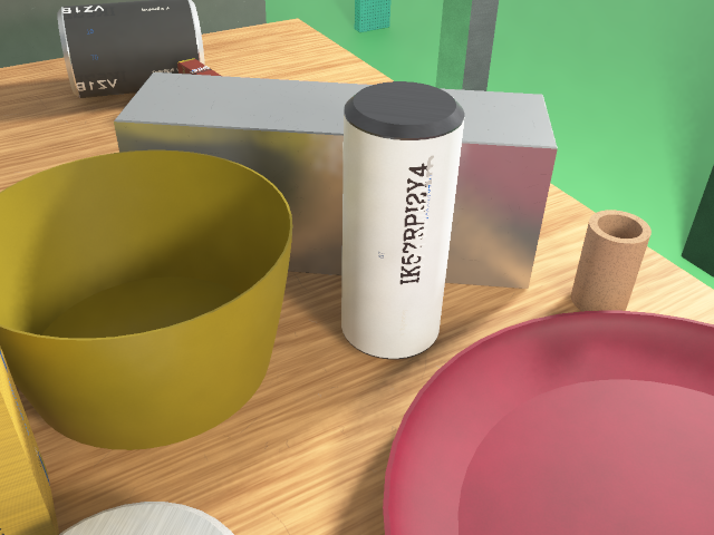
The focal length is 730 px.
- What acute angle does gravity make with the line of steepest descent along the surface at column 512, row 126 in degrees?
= 90
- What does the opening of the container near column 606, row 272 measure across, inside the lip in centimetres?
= 2.3
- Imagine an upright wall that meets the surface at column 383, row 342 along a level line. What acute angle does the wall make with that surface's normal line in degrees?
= 90
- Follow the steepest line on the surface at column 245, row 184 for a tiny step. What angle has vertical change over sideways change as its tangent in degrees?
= 84
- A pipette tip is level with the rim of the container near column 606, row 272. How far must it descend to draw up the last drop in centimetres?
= 5.0
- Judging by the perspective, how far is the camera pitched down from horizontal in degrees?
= 37
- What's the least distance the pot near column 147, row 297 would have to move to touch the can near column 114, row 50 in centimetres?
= 23.9
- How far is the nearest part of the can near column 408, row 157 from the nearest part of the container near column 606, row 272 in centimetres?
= 8.3
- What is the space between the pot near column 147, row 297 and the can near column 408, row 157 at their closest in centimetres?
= 2.5
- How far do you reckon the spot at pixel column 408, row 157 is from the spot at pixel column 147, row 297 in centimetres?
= 18.5
